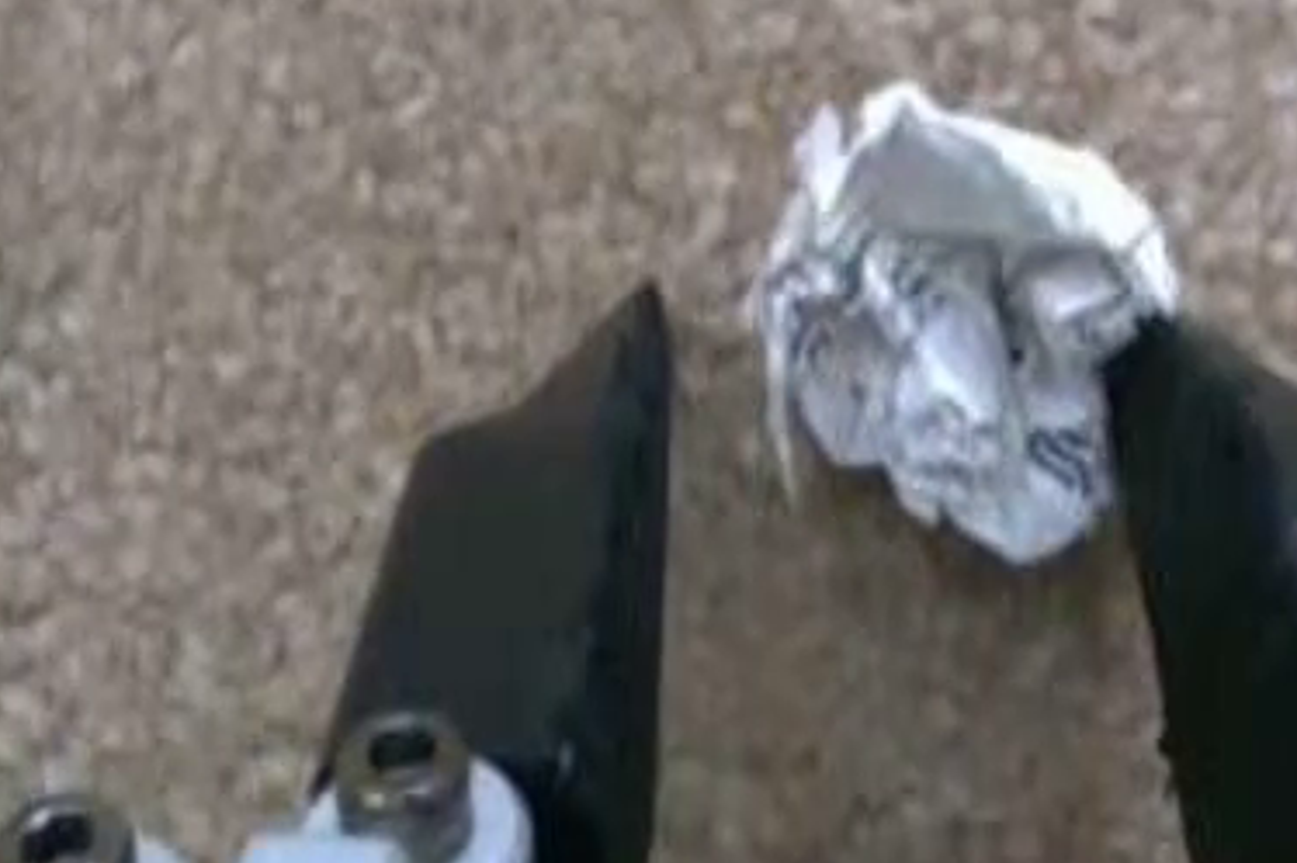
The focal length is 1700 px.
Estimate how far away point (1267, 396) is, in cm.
10.9
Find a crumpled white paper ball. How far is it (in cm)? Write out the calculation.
Location: (958, 313)
Edge pixels: (765, 259), (1104, 372)
Size in pixels = sqrt((1104 - 765)^2 + (372 - 259)^2) = 357 px
Physical size ≈ 2.8 cm
Distance from the camera = focal length * physical size / size in pixels = 1700 * 2.8 / 357 = 13.3 cm
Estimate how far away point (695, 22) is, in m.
0.151
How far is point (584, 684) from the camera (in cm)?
8.9
